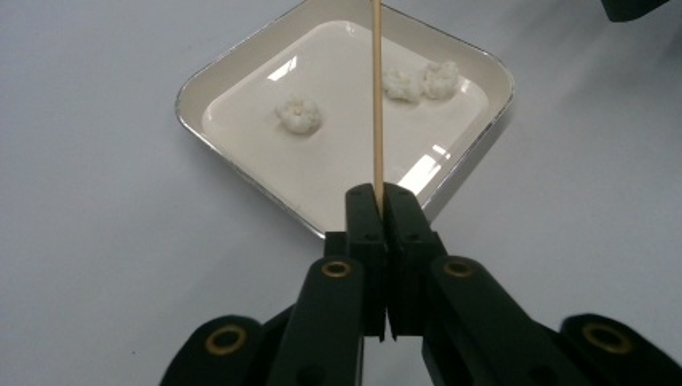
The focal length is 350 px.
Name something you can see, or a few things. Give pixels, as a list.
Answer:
- skewer (375, 97)

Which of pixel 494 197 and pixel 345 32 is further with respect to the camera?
pixel 345 32

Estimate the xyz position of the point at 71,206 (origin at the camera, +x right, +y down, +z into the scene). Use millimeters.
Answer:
(-141, 7, 181)

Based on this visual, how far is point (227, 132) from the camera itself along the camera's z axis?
0.201 metres

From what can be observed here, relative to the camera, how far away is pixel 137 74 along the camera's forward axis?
0.755 feet

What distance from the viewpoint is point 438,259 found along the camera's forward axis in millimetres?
72

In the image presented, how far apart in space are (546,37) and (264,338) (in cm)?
27.4

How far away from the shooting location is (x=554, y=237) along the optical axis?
0.167 m

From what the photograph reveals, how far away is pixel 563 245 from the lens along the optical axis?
165 mm

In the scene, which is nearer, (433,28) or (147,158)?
(147,158)

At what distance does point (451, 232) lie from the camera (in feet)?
0.555

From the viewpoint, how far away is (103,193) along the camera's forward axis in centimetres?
18.4

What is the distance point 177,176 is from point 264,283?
0.263ft

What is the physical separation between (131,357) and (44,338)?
4.1cm

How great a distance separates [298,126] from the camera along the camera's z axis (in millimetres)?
191

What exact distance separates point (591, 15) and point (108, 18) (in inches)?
14.11

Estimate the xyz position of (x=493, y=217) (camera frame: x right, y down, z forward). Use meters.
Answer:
(0.075, 0.012, 0.172)
